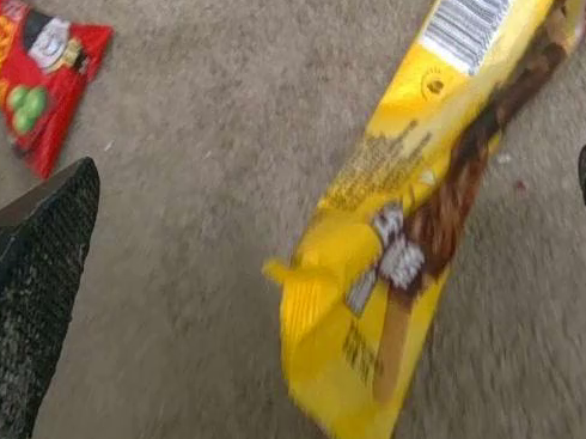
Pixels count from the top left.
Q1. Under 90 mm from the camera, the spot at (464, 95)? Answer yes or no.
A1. no

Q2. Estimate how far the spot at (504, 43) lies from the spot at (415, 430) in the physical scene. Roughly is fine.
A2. It comes to 109 mm.

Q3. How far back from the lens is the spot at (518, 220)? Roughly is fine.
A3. 213 mm.

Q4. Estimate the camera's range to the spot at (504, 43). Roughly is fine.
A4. Around 214 mm.

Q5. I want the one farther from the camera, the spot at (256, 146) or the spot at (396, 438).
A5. The spot at (256, 146) sits farther back.

